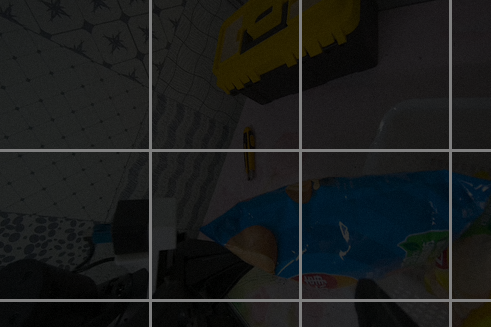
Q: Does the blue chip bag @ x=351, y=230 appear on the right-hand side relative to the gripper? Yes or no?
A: yes
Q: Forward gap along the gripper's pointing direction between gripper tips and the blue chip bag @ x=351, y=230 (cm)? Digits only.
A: 7.0
